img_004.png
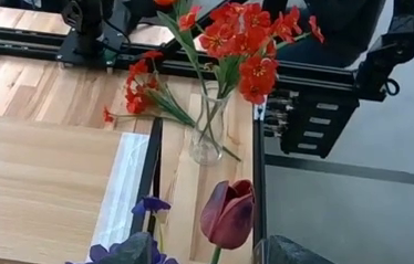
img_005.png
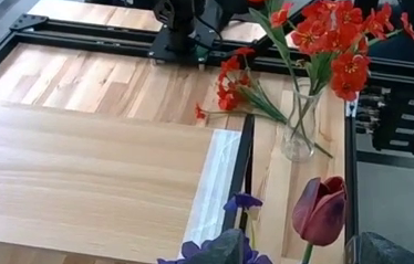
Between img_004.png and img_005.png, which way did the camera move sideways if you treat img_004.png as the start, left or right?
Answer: left
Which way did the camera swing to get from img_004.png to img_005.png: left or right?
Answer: left
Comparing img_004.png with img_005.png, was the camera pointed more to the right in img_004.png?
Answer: yes
